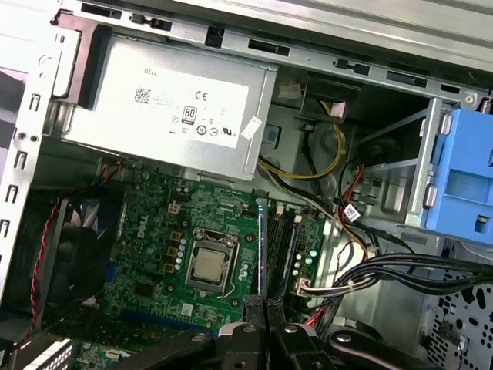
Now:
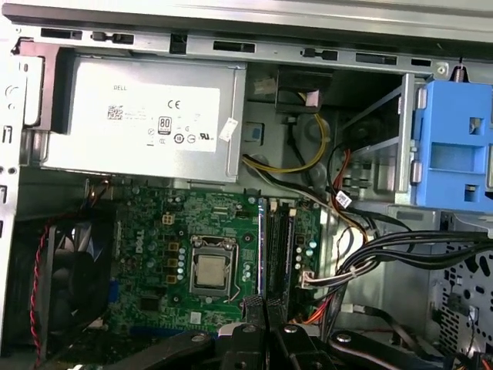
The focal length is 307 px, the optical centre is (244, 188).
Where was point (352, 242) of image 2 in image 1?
[352, 256]
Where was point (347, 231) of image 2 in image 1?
[348, 245]
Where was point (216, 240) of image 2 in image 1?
[218, 235]
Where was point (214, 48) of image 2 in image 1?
[249, 46]
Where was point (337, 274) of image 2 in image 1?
[333, 286]
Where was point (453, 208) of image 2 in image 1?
[462, 236]
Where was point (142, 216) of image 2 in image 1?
[149, 202]
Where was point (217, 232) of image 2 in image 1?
[220, 228]
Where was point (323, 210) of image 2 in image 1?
[327, 221]
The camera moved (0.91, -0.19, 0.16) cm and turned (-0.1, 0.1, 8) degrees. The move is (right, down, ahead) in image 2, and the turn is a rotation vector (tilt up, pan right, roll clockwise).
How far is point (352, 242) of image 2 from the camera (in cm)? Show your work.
Match in image 1: (352, 256)
Lens distortion: small
Without the rotation = (352, 256) rotated by (0.1, -0.1, -8) degrees = (360, 240)
Parallax in x = 360 - 352 = 8 px, too small to triangulate
Depth: about 35.5 cm
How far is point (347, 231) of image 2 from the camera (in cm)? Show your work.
Match in image 1: (348, 245)
Lens distortion: small
Without the rotation = (348, 245) rotated by (0.1, -0.1, -8) degrees = (354, 229)
Parallax in x = 354 - 347 = 7 px, too small to triangulate
Depth: about 35.3 cm
